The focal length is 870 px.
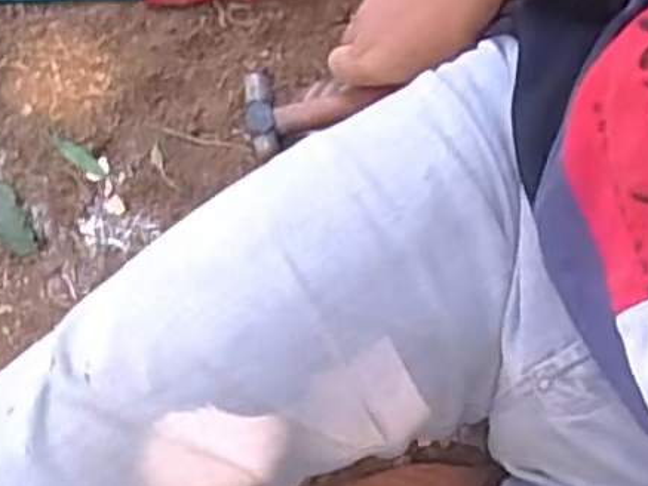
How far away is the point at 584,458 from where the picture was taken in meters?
0.399

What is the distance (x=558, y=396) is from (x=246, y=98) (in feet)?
1.079

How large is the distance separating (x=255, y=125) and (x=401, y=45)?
0.127 metres

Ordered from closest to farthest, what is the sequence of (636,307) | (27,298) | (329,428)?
(636,307) < (329,428) < (27,298)

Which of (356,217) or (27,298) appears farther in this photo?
(27,298)

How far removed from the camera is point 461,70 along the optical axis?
46.9cm

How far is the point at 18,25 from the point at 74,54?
0.066 meters

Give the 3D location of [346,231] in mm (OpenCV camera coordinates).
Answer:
(9, -4, 411)

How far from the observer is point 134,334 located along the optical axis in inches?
15.70

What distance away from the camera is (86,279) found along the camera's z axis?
62.0 cm

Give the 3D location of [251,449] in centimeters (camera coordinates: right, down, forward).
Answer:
(-3.5, 9.9, 40.5)

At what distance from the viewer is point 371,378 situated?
16.45 inches

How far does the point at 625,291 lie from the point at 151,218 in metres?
0.360

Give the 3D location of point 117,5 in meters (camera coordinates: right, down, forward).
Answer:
(-0.161, -0.182, 0.676)

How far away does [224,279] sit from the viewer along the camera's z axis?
0.409 metres

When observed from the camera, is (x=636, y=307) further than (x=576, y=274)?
No

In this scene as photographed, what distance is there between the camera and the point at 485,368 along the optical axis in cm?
44.0

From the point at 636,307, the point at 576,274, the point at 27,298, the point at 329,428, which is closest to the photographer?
the point at 636,307

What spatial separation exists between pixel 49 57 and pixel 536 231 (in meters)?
0.448

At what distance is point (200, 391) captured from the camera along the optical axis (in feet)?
1.290

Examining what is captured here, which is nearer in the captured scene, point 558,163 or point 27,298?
point 558,163

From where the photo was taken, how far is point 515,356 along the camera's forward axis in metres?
0.415

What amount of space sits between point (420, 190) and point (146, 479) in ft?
0.613
